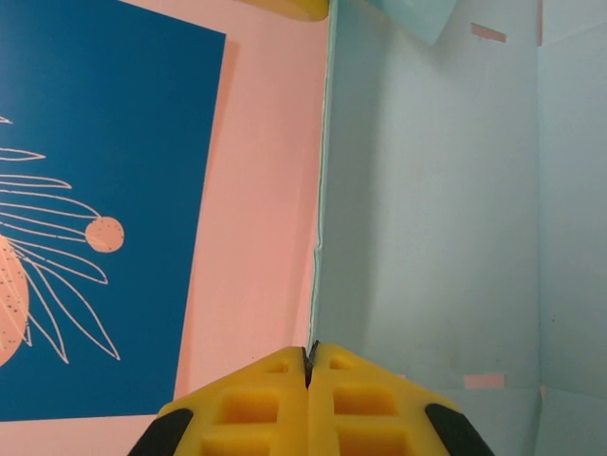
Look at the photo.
> From where the camera is, is the surface at (91, 372) the more distant one compared to the surface at (200, 418)? Reply YES or NO.
YES
> Where along the depth axis is the surface at (277, 219), counting from the camera?
43.3 centimetres
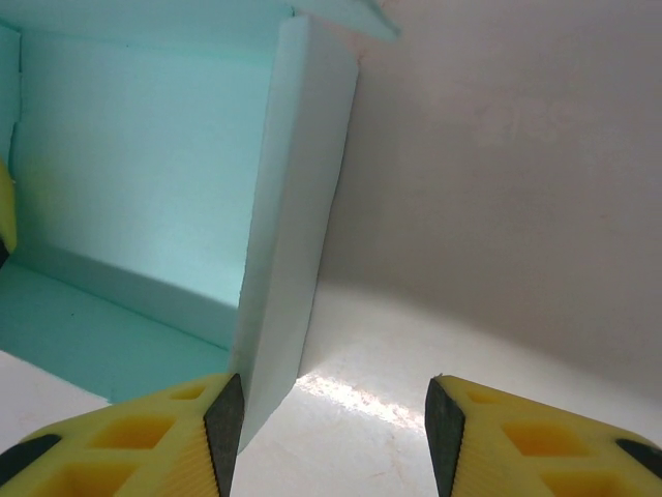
> From where the camera is, is the surface at (164, 148) the more distant one compared to the surface at (456, 143)? Reply YES or NO.
YES
> Where along the depth axis is the surface at (54, 158), counting from the camera?
16.6 centimetres
